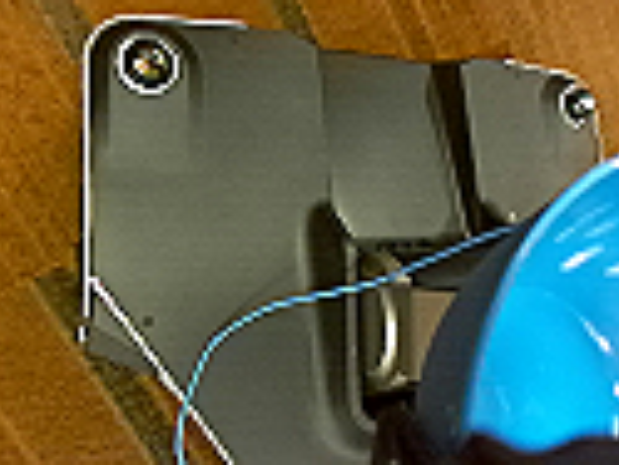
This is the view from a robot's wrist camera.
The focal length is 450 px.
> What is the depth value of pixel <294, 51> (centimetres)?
47.2 cm
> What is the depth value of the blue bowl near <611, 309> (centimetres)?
16.6 cm
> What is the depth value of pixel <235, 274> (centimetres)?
41.7 cm
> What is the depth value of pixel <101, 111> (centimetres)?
41.2 cm
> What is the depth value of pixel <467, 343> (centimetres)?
11.6 cm
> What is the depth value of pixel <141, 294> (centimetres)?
39.6 cm
